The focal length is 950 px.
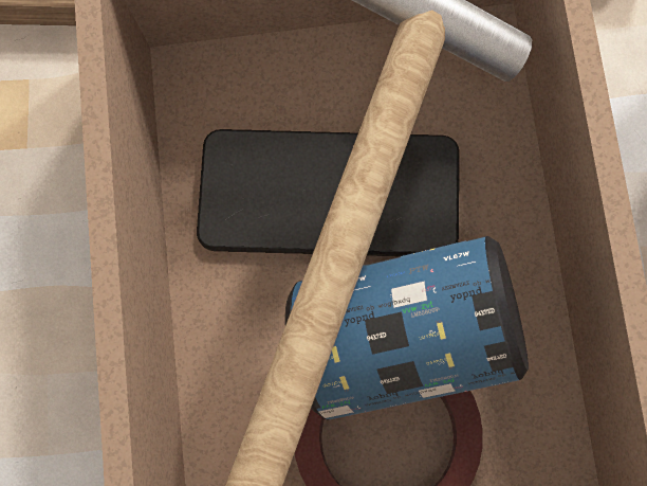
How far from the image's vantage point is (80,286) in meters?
0.581

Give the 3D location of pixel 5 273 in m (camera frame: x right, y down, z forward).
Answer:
(-0.192, 0.019, 0.585)

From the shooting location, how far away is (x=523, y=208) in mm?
573

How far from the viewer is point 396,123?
18.34 inches

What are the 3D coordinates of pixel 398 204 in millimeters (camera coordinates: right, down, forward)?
(45, -23, 570)

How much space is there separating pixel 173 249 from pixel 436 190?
16.2cm

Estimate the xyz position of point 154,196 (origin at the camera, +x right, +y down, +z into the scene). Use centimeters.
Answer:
(-9.9, -2.7, 56.6)

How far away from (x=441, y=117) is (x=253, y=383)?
0.200 m

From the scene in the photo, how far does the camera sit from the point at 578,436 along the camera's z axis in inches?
21.26

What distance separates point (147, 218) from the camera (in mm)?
537

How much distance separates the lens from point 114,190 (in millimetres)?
470

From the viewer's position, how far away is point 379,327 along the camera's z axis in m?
0.455

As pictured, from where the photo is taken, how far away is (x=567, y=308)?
0.557 metres

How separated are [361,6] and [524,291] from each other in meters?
0.202

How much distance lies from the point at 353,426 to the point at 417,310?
0.126 meters

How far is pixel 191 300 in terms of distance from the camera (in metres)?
0.572

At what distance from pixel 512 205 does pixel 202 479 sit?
244mm

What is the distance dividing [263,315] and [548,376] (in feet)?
0.562
